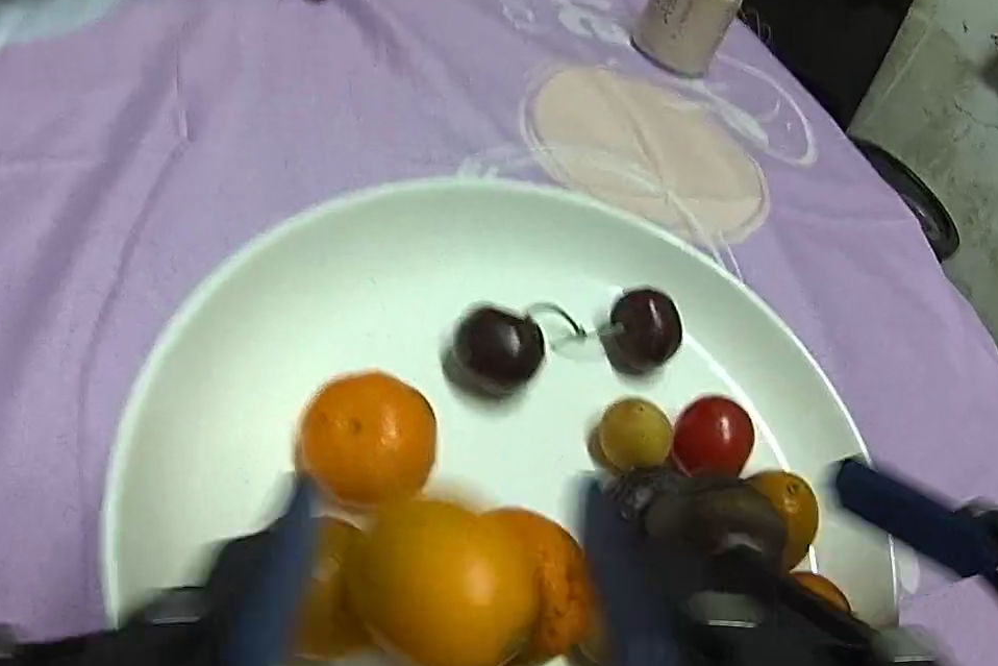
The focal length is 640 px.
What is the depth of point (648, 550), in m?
0.092
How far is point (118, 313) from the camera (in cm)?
19.5
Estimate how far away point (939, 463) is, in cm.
25.6
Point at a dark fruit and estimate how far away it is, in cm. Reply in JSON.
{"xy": [644, 325], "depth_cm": 22.2}
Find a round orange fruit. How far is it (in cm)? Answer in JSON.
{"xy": [557, 556], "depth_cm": 15.0}
